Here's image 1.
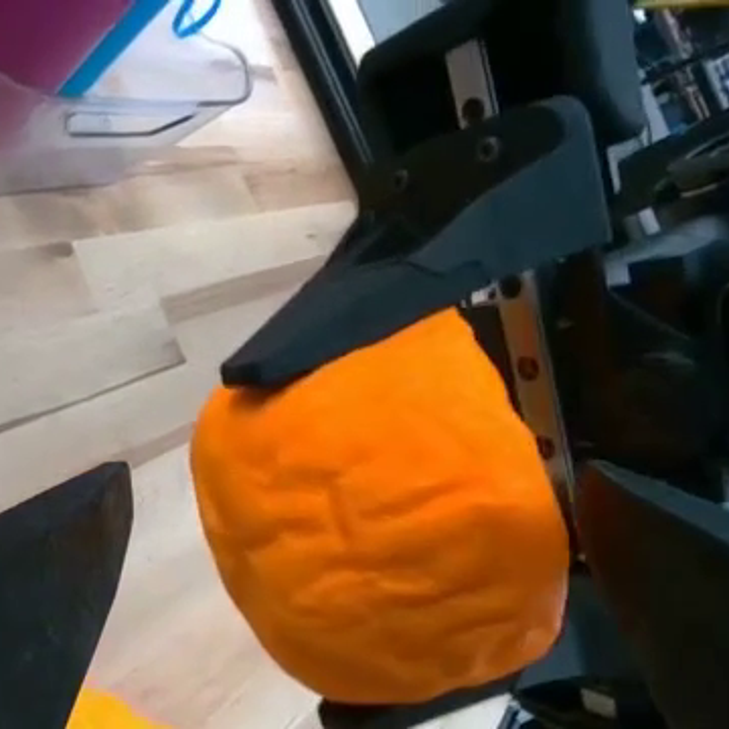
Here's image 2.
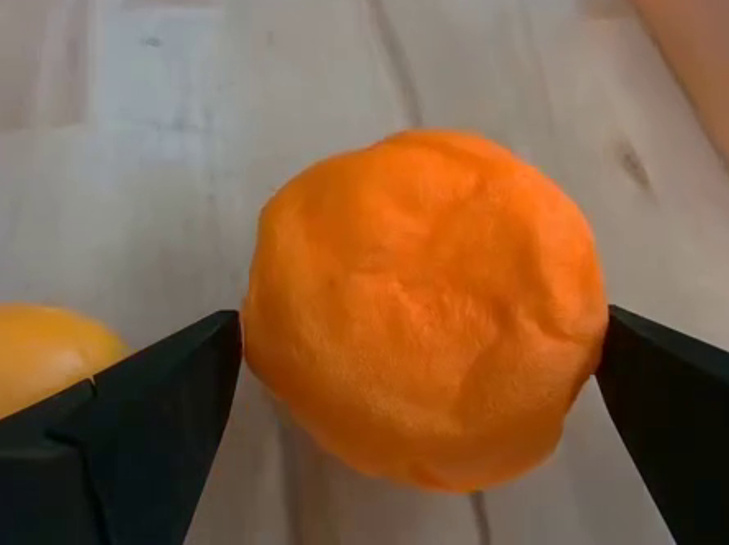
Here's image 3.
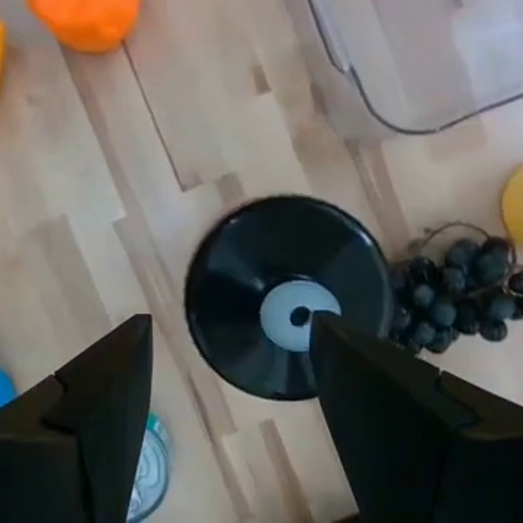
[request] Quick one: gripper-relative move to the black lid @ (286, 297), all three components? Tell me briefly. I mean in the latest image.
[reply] You'd move 1.4 cm right, 0.1 cm up and 2.0 cm forward.
